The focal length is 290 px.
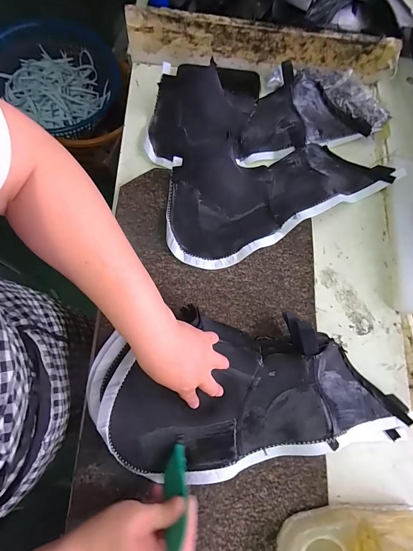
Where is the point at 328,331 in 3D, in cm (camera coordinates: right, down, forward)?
(20.0, 9.3, 47.5)

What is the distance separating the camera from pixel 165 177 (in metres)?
0.529

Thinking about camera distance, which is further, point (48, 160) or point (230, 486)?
point (230, 486)

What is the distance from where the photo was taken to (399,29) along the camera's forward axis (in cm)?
65.2

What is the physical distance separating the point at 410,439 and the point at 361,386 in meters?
0.099

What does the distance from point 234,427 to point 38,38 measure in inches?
66.09

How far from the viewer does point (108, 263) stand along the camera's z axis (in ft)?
0.887

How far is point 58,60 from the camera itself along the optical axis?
1.297 metres

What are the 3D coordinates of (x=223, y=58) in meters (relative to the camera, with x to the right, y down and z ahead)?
(0.035, -0.453, 0.625)

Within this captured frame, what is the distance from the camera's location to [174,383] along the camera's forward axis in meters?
0.320

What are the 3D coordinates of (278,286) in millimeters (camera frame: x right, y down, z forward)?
(118, 18, 480)

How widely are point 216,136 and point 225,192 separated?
141mm

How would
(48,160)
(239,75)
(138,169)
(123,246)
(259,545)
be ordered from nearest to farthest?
(48,160) → (123,246) → (259,545) → (138,169) → (239,75)

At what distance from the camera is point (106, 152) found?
1168mm

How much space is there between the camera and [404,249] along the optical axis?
1.747ft

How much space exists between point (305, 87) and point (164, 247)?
0.434m

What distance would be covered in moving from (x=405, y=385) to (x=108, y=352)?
46.6 cm

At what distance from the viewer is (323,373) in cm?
41.2

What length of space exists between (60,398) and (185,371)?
0.561 ft

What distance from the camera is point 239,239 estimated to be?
0.499m

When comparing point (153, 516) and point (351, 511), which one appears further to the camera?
point (351, 511)

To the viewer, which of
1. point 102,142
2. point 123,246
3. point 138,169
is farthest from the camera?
point 102,142

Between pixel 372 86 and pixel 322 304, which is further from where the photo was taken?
pixel 372 86
